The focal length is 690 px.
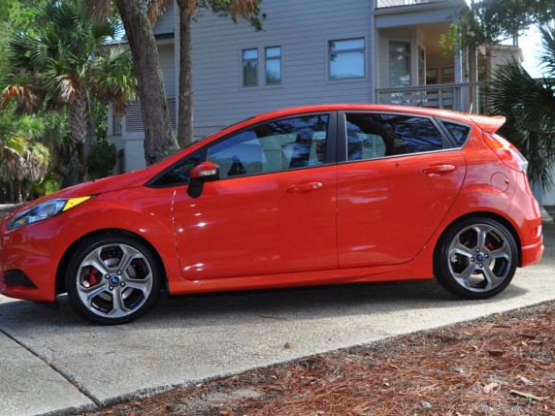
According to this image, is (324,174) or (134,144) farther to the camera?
(134,144)

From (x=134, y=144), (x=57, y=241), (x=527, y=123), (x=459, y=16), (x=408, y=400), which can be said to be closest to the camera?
(x=408, y=400)

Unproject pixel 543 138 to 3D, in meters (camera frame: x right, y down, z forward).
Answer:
(4.59, -1.20, 11.86)

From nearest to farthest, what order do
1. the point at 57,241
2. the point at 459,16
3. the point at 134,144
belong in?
the point at 57,241 → the point at 459,16 → the point at 134,144

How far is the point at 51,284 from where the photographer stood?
5.02m

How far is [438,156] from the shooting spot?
5.51m

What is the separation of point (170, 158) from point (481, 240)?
2548 mm

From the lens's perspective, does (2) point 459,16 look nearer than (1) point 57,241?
No

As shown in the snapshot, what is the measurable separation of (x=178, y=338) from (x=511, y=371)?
2.17m

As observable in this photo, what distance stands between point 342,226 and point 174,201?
4.24ft

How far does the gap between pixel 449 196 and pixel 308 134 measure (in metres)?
1.22

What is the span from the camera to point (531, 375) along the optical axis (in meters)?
3.50

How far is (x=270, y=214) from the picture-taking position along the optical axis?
5.18 metres

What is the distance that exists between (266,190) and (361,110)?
108 centimetres

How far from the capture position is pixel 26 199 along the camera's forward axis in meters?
31.6

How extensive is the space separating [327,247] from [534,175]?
8.15m

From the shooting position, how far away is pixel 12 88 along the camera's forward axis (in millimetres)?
16836

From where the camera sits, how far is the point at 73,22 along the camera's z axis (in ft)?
57.7

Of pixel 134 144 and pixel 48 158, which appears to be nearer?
pixel 134 144

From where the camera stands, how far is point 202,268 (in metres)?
5.10

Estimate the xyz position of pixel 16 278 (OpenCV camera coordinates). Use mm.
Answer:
(-1932, 523, 5086)

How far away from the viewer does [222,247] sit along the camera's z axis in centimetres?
513

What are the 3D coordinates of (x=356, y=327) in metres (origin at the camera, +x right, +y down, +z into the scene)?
(0.55, 0.83, 4.76)
